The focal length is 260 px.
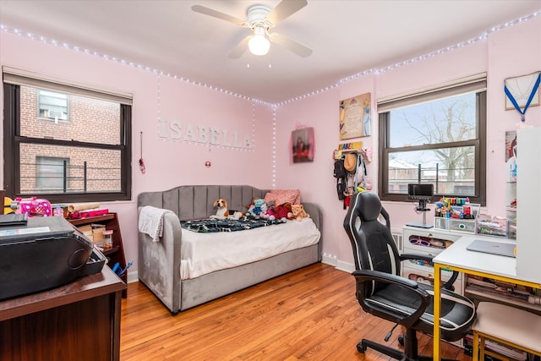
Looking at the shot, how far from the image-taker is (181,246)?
2.26 metres

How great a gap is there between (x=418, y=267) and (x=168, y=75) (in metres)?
3.41

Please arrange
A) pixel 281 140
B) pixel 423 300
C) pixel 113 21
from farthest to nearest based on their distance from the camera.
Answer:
pixel 281 140
pixel 113 21
pixel 423 300

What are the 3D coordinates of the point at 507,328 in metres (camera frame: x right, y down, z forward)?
(1.21, 0.75, 1.31)

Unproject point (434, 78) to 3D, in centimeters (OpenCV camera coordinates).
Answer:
(172, -108, 271)

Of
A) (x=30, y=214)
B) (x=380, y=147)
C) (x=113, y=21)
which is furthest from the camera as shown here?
(x=380, y=147)

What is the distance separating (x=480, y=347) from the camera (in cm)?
150

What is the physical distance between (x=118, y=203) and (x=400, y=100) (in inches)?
134

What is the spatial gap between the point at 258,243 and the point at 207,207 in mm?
1091

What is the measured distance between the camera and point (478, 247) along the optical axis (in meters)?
1.64

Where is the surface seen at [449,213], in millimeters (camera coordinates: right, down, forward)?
(1479, 273, 2131)

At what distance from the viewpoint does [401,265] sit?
210 centimetres

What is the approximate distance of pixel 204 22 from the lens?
2178 mm

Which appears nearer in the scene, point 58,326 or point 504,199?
point 58,326

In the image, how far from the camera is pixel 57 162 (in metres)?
2.67

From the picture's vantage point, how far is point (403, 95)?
2.89 metres

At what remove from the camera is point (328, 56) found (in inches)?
109

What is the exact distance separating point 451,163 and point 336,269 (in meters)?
1.84

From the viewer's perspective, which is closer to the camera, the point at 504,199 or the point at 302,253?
the point at 504,199

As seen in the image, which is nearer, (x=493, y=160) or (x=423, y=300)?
(x=423, y=300)

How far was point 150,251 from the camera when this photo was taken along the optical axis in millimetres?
2586

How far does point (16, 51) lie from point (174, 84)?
1.45m

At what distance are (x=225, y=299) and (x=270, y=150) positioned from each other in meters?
2.60
